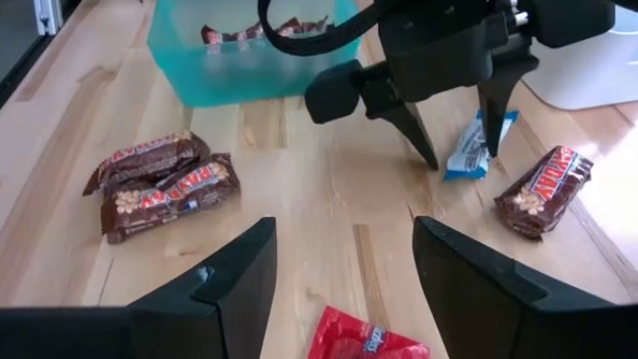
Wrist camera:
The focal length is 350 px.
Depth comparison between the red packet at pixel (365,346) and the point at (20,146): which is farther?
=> point at (20,146)
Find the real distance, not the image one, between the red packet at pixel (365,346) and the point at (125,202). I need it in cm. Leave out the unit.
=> 18
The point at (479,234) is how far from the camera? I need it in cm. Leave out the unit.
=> 24
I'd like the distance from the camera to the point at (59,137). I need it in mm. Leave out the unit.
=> 311
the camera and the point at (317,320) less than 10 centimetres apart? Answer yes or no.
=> No
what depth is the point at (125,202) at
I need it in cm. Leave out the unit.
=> 24
